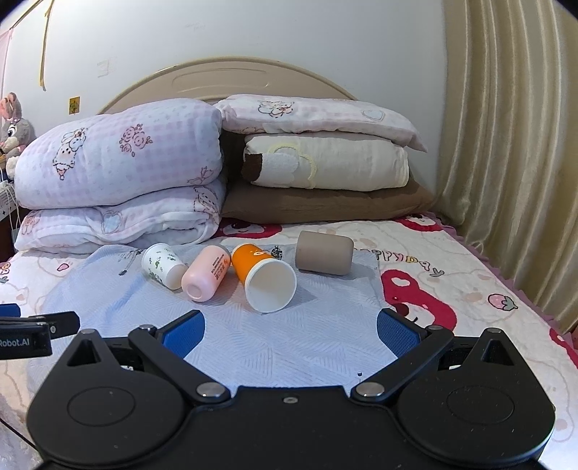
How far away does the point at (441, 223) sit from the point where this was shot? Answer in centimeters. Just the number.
82.5
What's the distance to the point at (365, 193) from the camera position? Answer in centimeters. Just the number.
78.1
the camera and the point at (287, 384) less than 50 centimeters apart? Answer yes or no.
Yes.
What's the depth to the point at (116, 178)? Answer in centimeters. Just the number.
51.9
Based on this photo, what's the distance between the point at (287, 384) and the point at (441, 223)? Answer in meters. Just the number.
0.788
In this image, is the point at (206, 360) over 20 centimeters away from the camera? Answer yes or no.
Yes.
